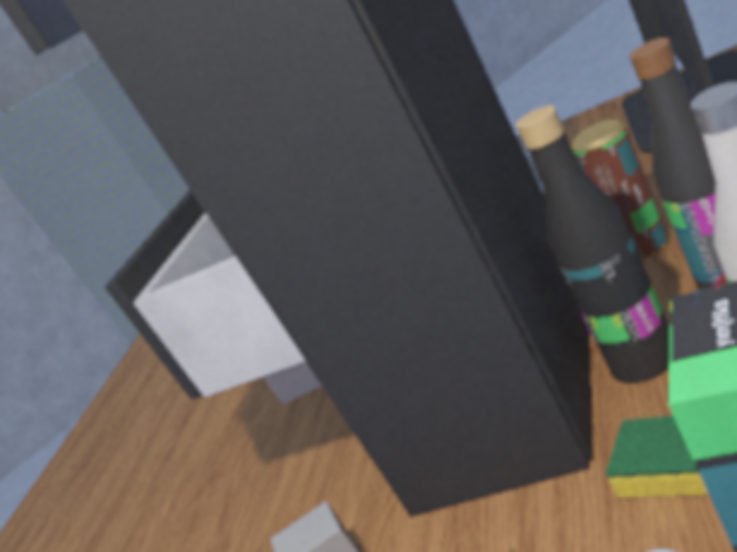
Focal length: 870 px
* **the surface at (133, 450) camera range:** 107.9 cm
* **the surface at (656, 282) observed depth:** 80.5 cm
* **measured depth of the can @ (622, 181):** 81.3 cm
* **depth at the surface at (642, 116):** 114.0 cm
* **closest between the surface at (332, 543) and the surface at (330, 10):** the surface at (330, 10)
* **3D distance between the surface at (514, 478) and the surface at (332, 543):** 14.5 cm
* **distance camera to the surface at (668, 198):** 66.7 cm
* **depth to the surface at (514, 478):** 65.3 cm
